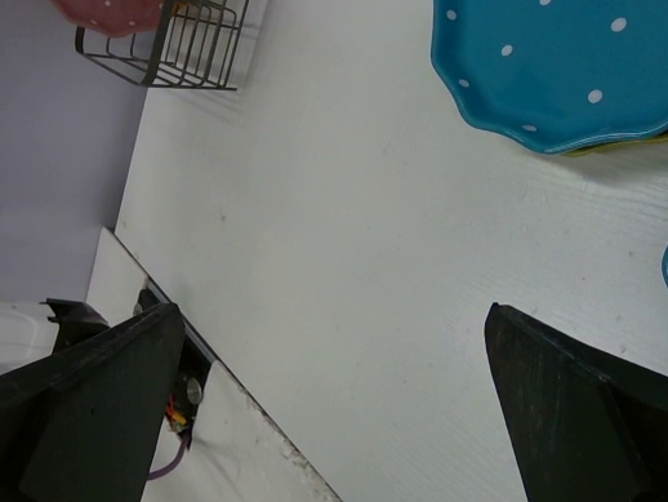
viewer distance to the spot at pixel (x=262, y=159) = 517 mm.
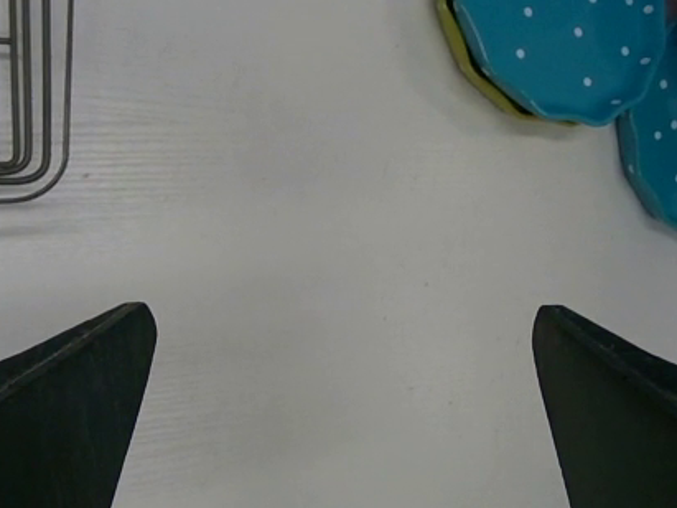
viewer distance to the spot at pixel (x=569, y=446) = 125 mm.
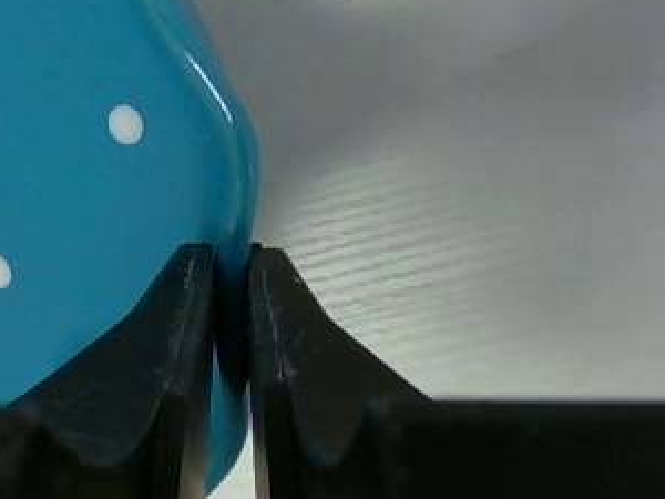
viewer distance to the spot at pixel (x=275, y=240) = 209 mm.
